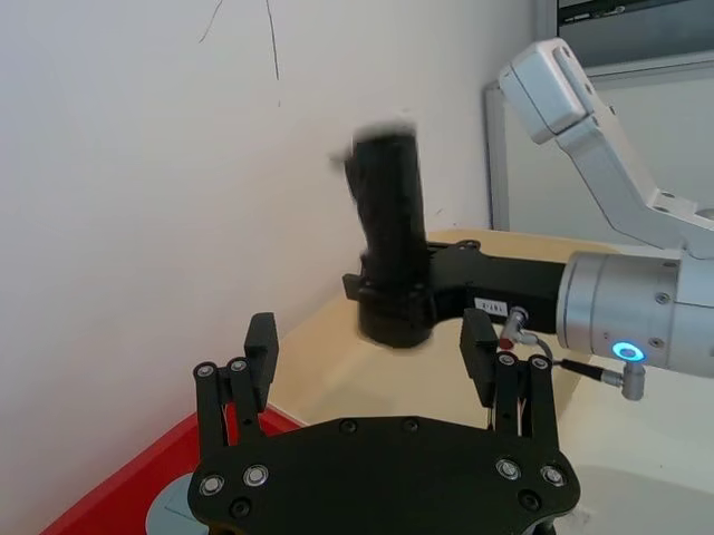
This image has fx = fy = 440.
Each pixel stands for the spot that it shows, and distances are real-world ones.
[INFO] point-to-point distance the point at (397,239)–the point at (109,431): 26.9 centimeters
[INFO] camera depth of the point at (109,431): 33.7 centimeters
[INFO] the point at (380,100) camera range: 55.7 centimeters
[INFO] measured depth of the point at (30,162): 27.0 centimeters
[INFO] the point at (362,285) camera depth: 29.1 centimeters
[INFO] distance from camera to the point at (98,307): 31.7 centimeters
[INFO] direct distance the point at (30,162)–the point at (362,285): 22.2 centimeters
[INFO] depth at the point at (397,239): 26.6 centimeters
